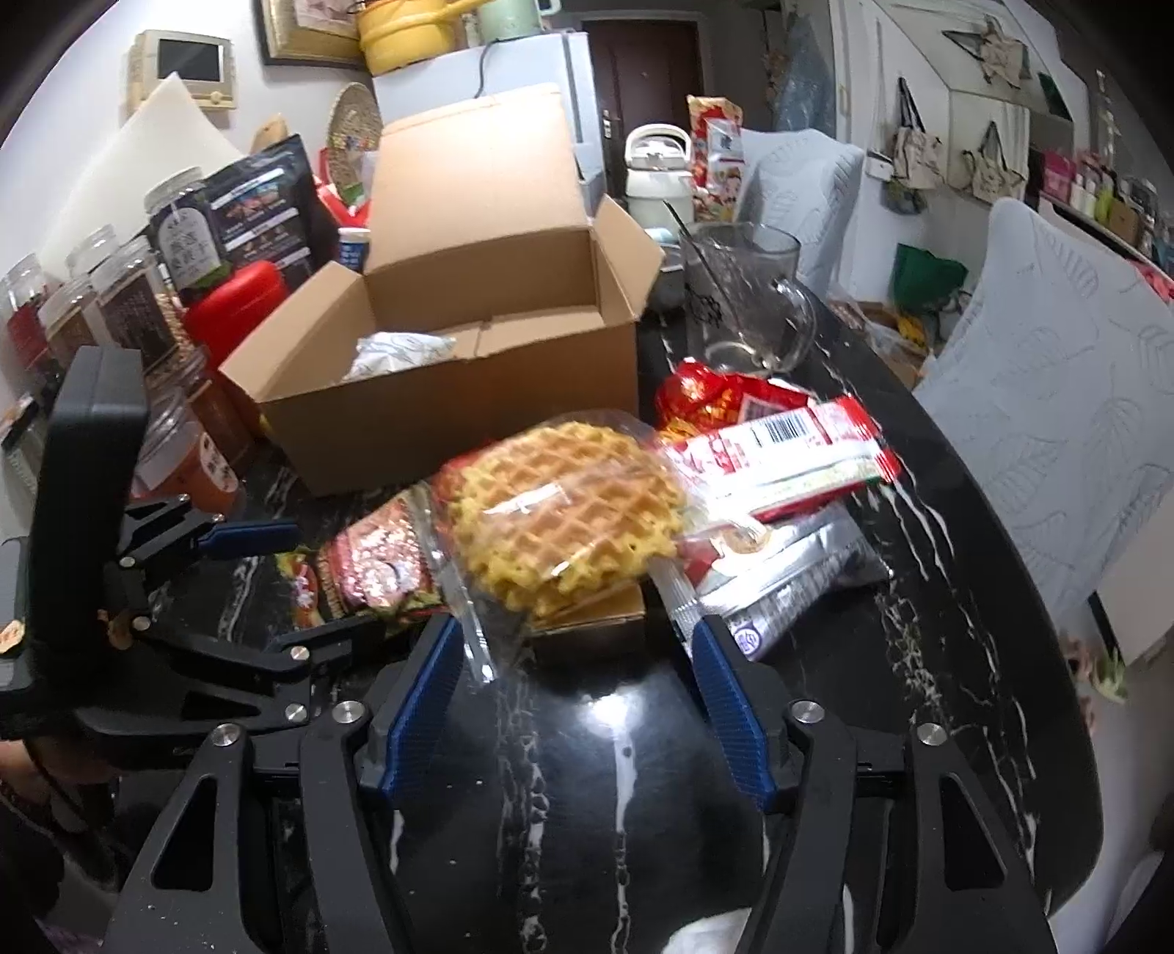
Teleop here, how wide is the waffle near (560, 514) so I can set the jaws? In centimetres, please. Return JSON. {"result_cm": 8.9}
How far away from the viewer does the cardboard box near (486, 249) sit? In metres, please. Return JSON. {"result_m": 0.382}
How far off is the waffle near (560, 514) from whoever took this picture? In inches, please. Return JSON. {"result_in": 6.3}
